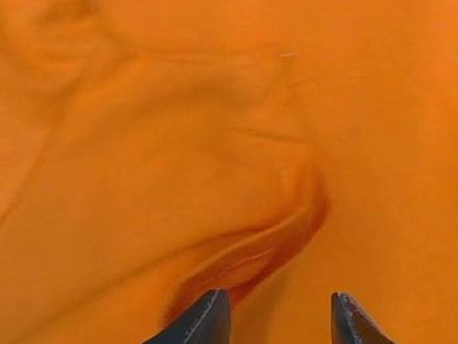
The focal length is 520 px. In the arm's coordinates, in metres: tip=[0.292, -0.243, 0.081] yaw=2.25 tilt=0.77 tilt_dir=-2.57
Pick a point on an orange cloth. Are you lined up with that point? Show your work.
Orange cloth: pixel (71, 177)
Spot straight below the gripper: (267, 262)
Error right in the picture ≈ -0.075 m
Error up in the picture ≈ 0.034 m
Picture right, in the arm's axes = (cos(yaw), sin(yaw)) = (cos(2.25), sin(2.25)) = (-0.628, 0.778)
Picture up, in the arm's axes = (-sin(yaw), cos(yaw)) = (-0.778, -0.628)
Move = error right × picture right + error up × picture up = -0.075 × (-0.628, 0.778) + 0.034 × (-0.778, -0.628) = (0.021, -0.080) m
Goal = tip + move = (0.292, -0.243) + (0.021, -0.080) = (0.313, -0.323) m
Distance to move = √(0.021² + (-0.080)²) = 0.083 m
Lined up (within 0.02 m)? 0.083 ≥ 0.02, so no
